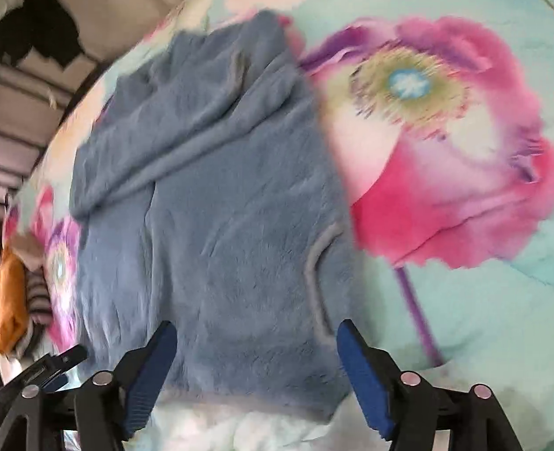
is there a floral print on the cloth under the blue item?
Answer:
Yes, it has large pink flowers.
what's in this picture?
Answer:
A blue-grey fabric item, apparently a folded garment, lies on a light green cloth with big pink flowers, with black gripper fingers at the bottom edge.
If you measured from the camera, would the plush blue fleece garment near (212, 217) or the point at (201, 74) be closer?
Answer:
When the plush blue fleece garment near (212, 217) and the point at (201, 74) are compared by distance to the camera, the closer is the plush blue fleece garment near (212, 217).
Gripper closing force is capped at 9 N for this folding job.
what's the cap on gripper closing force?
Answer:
9 N
